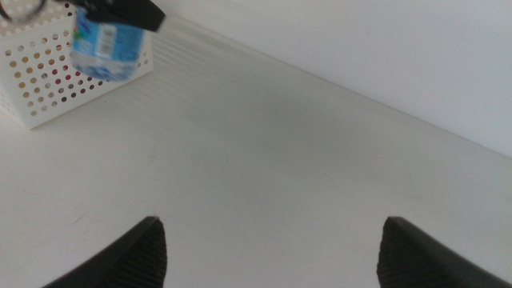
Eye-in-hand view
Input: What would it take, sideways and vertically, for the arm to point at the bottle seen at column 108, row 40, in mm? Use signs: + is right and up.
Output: (-146, 43)
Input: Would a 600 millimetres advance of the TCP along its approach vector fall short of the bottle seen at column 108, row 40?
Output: no
